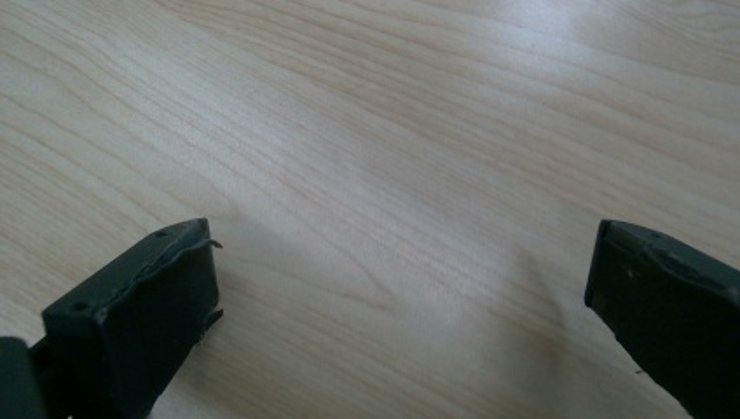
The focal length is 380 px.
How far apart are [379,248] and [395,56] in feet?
0.207

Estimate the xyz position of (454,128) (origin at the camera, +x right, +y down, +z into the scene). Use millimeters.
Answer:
(26, -25, 115)

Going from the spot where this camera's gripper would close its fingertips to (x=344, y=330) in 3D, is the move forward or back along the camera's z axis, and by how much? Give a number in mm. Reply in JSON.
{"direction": "back", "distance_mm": 18}

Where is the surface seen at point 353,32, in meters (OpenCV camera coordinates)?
(-0.005, -0.058, 0.123)

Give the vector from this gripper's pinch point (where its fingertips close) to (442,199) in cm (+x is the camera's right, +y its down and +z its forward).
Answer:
(1.2, -0.9, -0.5)

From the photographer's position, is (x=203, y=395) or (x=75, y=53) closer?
(x=203, y=395)

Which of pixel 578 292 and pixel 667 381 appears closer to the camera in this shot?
pixel 667 381

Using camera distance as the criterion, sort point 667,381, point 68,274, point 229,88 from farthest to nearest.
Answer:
point 229,88 → point 68,274 → point 667,381

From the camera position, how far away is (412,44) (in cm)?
12.4

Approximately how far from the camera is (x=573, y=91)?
124mm

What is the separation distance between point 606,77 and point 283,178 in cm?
11.2

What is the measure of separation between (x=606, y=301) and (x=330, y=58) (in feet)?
0.327

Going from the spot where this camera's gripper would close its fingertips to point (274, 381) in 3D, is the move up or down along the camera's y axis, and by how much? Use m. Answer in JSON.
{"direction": "down", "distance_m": 0.034}

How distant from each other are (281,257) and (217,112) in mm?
47

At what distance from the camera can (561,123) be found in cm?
12.0

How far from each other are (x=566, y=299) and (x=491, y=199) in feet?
0.109

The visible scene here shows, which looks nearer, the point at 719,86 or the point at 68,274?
the point at 68,274

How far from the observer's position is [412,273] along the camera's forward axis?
0.100 metres

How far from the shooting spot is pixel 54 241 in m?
0.094

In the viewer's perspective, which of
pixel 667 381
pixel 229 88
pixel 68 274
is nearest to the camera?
pixel 667 381

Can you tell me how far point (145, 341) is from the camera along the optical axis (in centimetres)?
6.1

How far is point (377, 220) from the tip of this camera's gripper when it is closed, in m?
0.011

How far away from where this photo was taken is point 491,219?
107 mm

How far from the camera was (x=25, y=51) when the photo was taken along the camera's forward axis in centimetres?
11.0

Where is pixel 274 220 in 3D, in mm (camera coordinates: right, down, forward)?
(-25, 3, 101)

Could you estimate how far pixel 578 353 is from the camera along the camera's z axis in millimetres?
97
